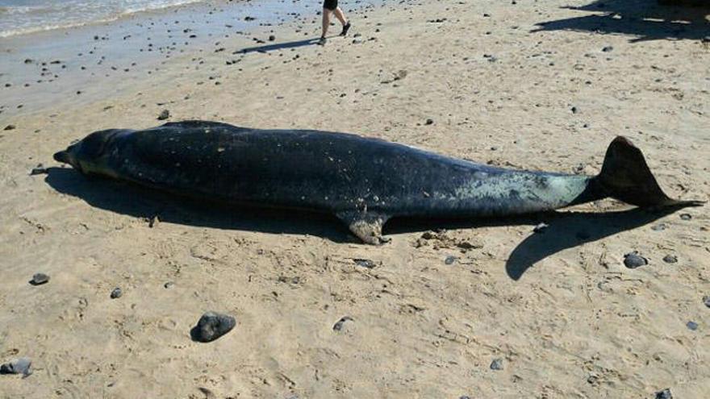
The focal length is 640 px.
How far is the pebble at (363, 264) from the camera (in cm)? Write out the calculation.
Opposite edges: (353, 261), (376, 265)
Real size ≈ 17.1 cm
Apparent size = √((376 − 353)² + (265 − 261)²) = 23 px
Depth = focal length × real size ÷ apparent size = 640 × 17.1 ÷ 23 = 475.8 cm
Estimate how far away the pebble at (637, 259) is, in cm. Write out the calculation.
Opposite edges: (623, 260), (648, 260)
Real size ≈ 16.9 cm
Apparent size = 648 − 623 = 25 px
Depth = focal length × real size ÷ apparent size = 640 × 16.9 ÷ 25 = 432.6 cm
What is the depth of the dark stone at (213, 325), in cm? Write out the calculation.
Opposite edges: (192, 339), (234, 317)
Real size ≈ 30.1 cm
Apparent size = √((234 − 192)² + (339 − 317)²) = 47 px
Depth = focal length × real size ÷ apparent size = 640 × 30.1 ÷ 47 = 409.9 cm
